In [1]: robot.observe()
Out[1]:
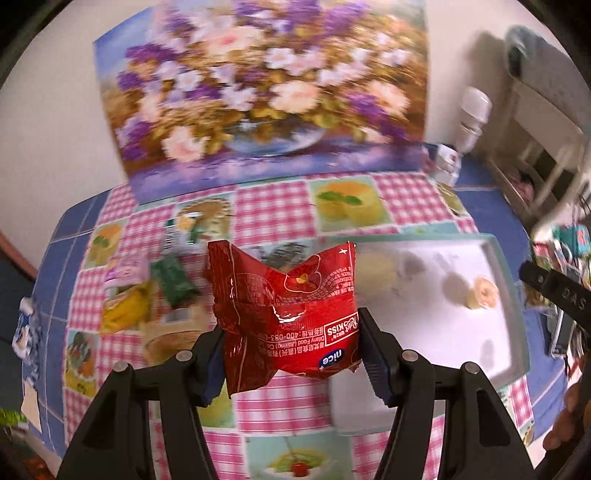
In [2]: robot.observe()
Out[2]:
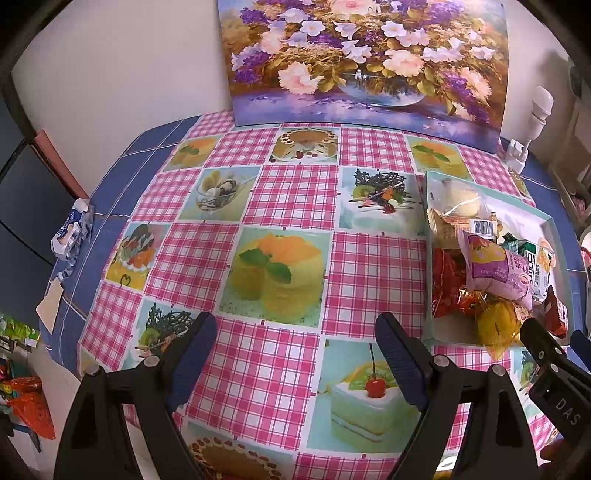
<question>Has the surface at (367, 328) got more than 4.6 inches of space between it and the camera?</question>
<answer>Yes.</answer>
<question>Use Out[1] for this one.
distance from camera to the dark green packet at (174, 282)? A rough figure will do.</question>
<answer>Approximately 11 inches.</answer>
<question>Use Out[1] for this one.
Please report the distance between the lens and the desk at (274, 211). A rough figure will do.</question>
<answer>Approximately 14 inches.</answer>
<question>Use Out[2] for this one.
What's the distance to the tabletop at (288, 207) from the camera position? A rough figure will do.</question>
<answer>Approximately 12 inches.</answer>
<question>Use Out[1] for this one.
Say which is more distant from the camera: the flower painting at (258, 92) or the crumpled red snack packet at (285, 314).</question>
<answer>The flower painting.</answer>
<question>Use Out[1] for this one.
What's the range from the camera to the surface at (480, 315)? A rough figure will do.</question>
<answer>Approximately 9 inches.</answer>
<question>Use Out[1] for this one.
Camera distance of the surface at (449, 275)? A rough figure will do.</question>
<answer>Approximately 11 inches.</answer>
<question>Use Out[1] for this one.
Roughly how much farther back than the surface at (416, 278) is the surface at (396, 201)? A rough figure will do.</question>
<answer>Approximately 3 inches.</answer>
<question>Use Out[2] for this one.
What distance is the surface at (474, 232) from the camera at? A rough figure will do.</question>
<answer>Approximately 8 inches.</answer>
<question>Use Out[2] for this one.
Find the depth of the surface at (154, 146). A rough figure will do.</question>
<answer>Approximately 20 inches.</answer>
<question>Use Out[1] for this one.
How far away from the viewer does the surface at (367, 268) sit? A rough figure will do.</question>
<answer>Approximately 10 inches.</answer>
